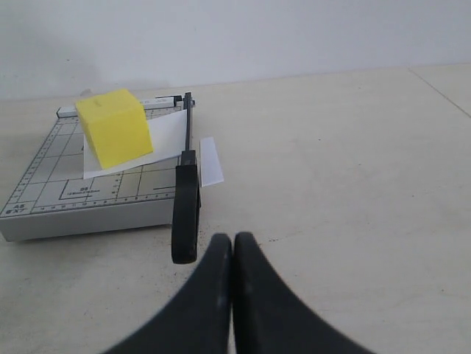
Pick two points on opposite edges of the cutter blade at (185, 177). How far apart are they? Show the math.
Physical size ≈ 2.0 cm
Opposite edges: (176, 177), (199, 179)
Apparent size = √((199 − 176)² + (179 − 177)²) = 23 px
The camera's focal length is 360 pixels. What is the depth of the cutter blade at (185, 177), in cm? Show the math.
Depth = focal length × physical size ÷ apparent size = 360 × 2.0 ÷ 23 = 31.3 cm
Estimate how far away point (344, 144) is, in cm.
47.7
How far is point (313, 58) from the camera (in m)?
0.647
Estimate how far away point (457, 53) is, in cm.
65.6
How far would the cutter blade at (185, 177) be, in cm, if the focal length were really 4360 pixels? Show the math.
Depth = focal length × physical size ÷ apparent size = 4360 × 2.0 ÷ 23 = 379.1 cm
